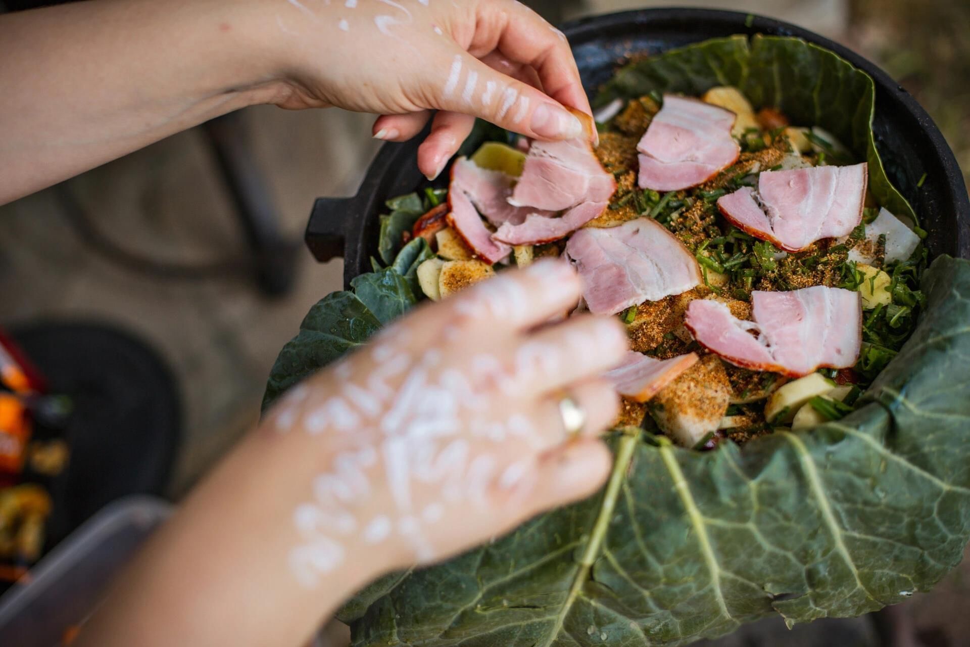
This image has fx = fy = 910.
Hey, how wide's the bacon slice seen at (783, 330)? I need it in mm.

37 mm

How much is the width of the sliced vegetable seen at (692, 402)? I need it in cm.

4.1 cm

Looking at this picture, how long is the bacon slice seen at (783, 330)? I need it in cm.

7.9 cm

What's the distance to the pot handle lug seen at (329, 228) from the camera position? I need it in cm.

48.1 cm

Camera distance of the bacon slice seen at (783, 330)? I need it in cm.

42.1 cm

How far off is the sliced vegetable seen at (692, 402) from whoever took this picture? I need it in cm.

40.9 cm

